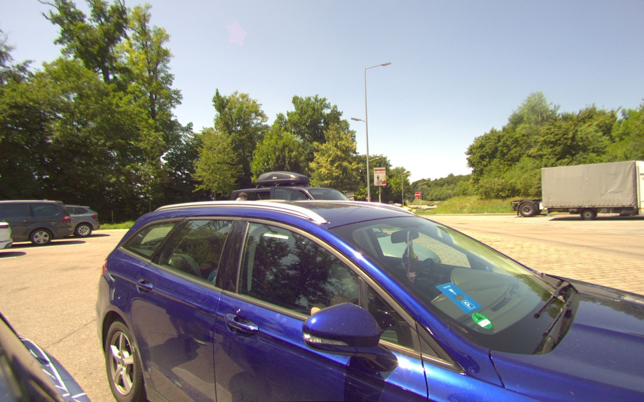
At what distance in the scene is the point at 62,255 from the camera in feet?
33.9

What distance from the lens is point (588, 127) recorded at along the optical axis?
1585 inches

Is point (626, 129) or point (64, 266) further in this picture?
point (626, 129)

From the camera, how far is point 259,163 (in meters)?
35.5

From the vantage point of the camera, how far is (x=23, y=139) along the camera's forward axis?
21694mm

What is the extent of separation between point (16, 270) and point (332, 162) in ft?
63.9

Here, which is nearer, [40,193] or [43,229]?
[43,229]

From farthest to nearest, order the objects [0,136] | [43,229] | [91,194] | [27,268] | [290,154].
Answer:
[290,154], [91,194], [0,136], [43,229], [27,268]

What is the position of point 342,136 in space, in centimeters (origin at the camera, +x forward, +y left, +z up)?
(2520, -196, 465)

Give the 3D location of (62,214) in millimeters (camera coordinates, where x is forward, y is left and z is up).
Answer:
(13148, 10007, -553)

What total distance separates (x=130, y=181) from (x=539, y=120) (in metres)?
47.0

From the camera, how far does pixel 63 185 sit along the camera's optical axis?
24.8 meters

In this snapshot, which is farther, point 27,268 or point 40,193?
point 40,193

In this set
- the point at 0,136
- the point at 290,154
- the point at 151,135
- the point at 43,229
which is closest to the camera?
the point at 43,229

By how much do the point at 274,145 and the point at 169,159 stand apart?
12441mm

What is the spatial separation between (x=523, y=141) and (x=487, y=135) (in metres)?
4.49

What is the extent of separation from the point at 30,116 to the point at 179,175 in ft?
66.5

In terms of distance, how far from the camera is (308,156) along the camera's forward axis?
2712 inches

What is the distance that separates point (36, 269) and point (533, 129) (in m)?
51.2

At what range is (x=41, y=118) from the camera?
26.2 m

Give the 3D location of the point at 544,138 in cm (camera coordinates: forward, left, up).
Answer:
(3700, -2521, 656)

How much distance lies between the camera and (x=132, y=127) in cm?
2952

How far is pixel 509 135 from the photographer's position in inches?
1826
